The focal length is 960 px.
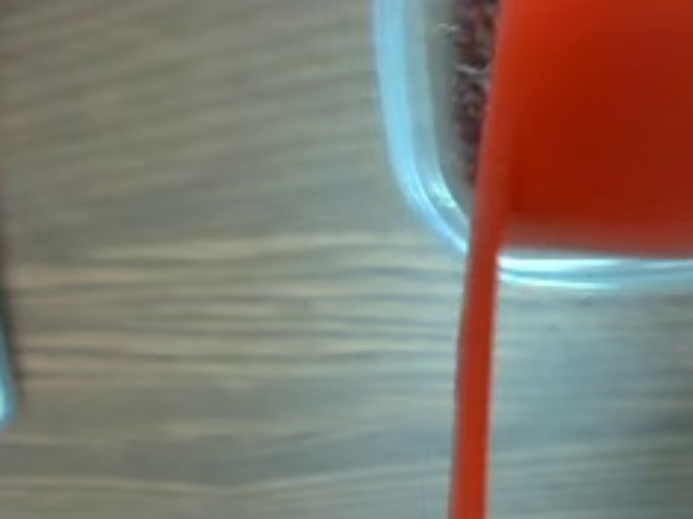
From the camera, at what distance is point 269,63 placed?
1.163ft

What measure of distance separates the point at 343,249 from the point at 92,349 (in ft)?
0.354

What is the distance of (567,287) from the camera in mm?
323

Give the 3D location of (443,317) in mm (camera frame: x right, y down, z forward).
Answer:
(35, 20, 337)

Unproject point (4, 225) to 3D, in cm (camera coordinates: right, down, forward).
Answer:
(-12.9, -1.2, 39.2)

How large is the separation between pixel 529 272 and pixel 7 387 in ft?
0.671

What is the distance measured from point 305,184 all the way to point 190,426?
0.334 ft

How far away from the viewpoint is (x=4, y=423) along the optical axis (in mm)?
396

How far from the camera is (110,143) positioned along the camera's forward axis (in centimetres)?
37.6

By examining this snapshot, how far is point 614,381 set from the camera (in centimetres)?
31.9

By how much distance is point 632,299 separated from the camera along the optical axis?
0.316 metres

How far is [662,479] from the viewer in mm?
315

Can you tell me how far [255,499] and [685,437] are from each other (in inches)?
6.31

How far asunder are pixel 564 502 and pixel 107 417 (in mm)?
177

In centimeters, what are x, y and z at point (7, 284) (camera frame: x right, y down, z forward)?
(-12.8, 1.0, 39.3)

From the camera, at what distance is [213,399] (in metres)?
0.367

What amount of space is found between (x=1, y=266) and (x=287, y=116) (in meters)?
0.130

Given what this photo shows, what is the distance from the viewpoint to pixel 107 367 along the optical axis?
380mm
